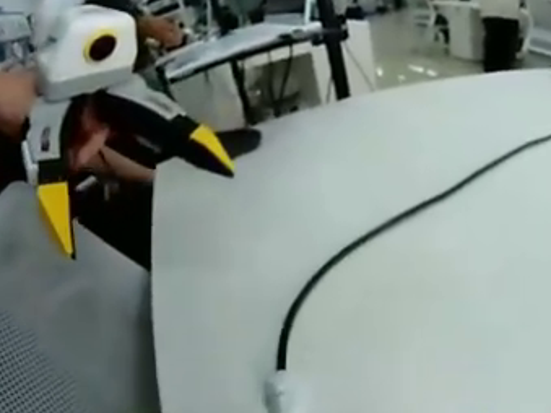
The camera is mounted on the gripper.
### The spot at pixel (381, 400) is how far from the camera?
[a] 17.3 centimetres
[b] 31.6 centimetres
a

### Is the distance from the camera to the spot at pixel (316, 308) smaller than the distance from the camera to the spot at pixel (267, 33)?
[a] No
[b] Yes
b

### What distance is there between the spot at pixel (545, 384) and the spot at pixel (267, 33)?
[a] 197.5 centimetres
[b] 64.5 centimetres
[c] 112.9 centimetres
b

### Estimate how far from the lens the spot at pixel (392, 382) is.
[a] 9.0 centimetres
[b] 2.2 centimetres
[c] 4.5 centimetres
[d] 18.1 centimetres
d

